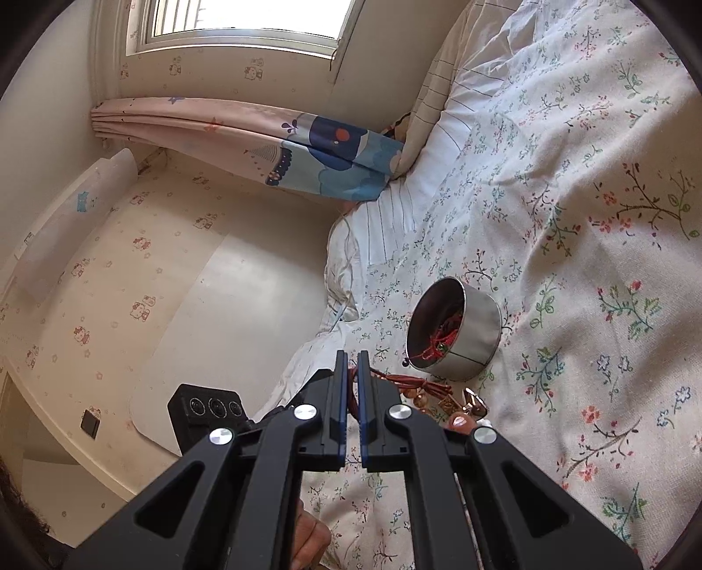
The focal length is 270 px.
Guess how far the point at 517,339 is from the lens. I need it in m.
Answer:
Its depth is about 0.184 metres.
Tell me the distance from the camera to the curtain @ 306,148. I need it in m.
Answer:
Looks like 0.903 metres.
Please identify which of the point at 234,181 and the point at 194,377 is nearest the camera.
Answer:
The point at 194,377 is in front.
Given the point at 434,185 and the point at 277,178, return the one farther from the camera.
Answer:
The point at 277,178 lies farther out.
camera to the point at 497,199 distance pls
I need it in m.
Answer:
About 0.250 metres.
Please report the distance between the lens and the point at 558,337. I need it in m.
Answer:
That's 0.140 metres.
